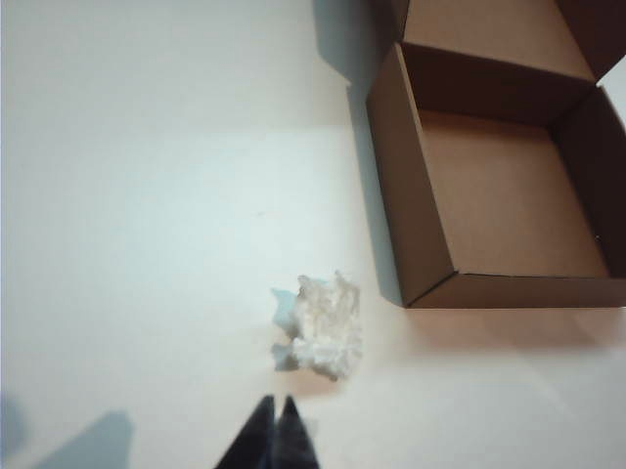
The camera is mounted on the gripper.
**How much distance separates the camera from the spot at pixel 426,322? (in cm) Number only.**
29.8

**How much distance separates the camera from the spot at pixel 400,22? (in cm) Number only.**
32.8

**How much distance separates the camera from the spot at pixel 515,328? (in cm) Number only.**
31.8

